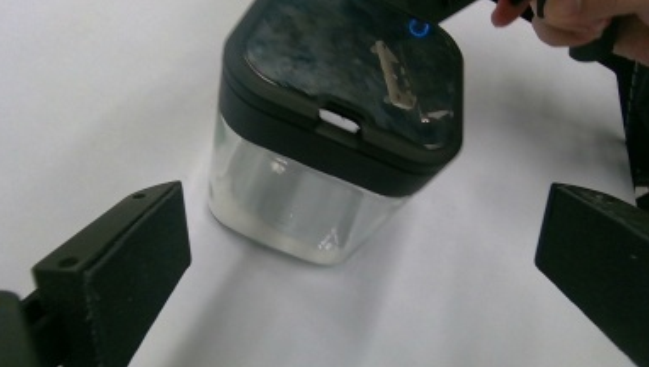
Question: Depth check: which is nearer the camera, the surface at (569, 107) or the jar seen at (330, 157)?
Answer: jar seen at (330, 157)

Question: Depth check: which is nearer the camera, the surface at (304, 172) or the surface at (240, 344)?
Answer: surface at (304, 172)

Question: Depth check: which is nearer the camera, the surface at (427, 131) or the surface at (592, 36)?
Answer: surface at (427, 131)

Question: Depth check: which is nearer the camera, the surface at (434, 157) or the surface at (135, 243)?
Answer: surface at (135, 243)

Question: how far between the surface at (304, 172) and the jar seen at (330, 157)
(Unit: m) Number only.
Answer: 0.014

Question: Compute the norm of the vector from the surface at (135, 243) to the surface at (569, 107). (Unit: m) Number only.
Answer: 0.361

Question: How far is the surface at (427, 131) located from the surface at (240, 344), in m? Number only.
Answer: 0.103

